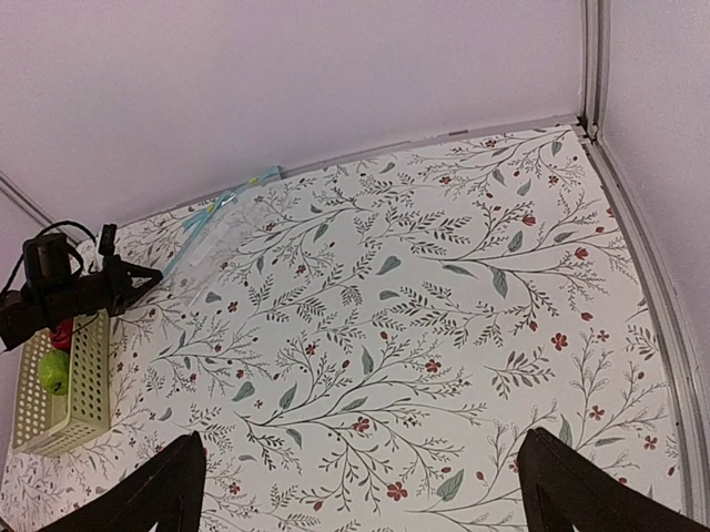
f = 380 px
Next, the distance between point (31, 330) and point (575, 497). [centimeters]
58.4 centimetres

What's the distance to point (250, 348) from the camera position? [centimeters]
44.3 centimetres

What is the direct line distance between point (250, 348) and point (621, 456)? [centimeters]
41.7 centimetres

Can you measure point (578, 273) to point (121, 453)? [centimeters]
62.5 centimetres

